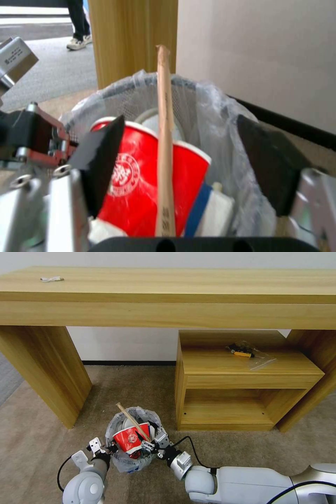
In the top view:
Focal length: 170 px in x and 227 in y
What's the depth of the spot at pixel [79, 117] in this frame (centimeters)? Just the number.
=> 23.5
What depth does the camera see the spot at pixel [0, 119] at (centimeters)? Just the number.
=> 16.4
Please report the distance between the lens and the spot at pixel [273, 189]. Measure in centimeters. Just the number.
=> 9.3
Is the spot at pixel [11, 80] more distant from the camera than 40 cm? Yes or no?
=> No.
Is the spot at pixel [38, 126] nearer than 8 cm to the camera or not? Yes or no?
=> No.
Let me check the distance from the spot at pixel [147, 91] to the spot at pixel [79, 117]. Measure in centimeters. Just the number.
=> 10.2
